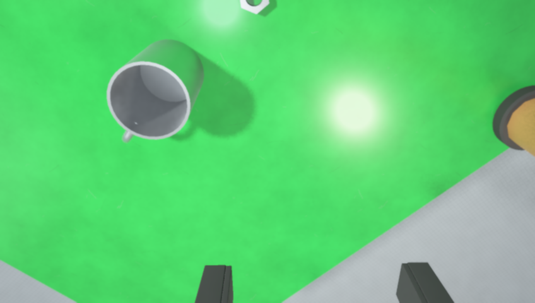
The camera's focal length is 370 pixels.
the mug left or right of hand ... left
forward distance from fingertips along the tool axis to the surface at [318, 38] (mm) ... 354
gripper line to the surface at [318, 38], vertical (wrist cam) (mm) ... up by 51
